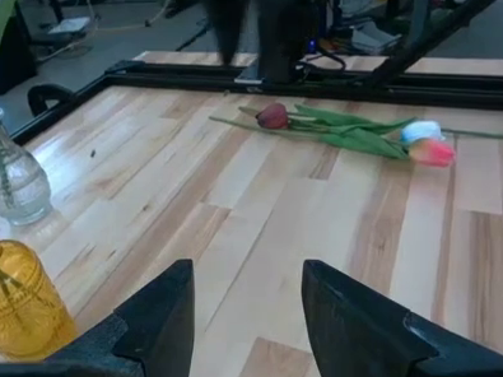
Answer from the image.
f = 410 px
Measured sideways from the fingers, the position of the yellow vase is fifteen centimetres left.
